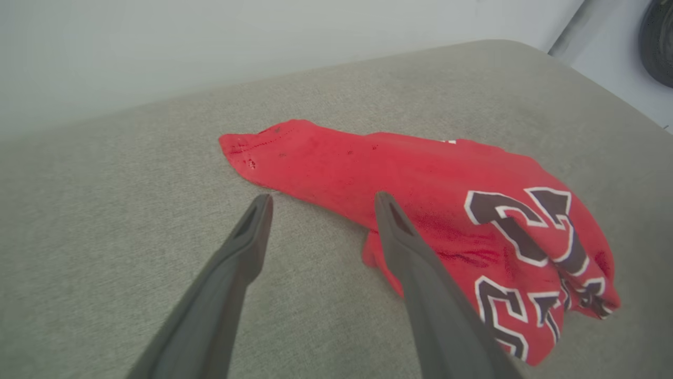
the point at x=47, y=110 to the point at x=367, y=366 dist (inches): 23.6
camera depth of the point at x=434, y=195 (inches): 6.0
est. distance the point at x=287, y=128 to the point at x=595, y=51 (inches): 48.3
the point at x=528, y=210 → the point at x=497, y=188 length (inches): 0.8
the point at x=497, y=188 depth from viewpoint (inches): 5.7
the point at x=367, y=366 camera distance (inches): 6.3
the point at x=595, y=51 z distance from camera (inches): 33.8
